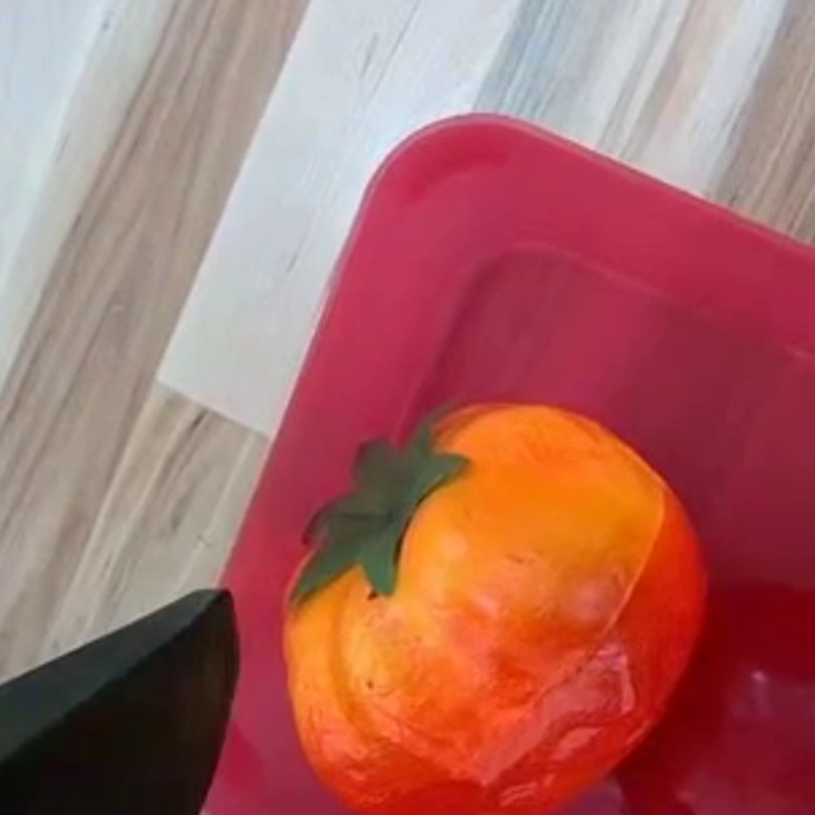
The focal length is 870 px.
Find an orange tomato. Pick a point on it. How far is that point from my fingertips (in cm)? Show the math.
Where the fingertips would meet: pixel (560, 635), depth ≈ 11.0 cm
Orange tomato: pixel (485, 679), depth ≈ 12.8 cm
Forward = object depth - fingertip depth = 12.8 - 11.0 = 1.8 cm
Right of the fingertips ≈ -0.9 cm
Down from the fingertips ≈ 1.0 cm
Straight-line distance = sqrt(forward^2 + right^2 + down^2) = sqrt(1.8^2 + (-0.9)^2 + 1.0^2) = 2.2 cm
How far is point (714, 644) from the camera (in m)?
0.16
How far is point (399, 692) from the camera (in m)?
0.13
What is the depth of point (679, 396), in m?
0.20
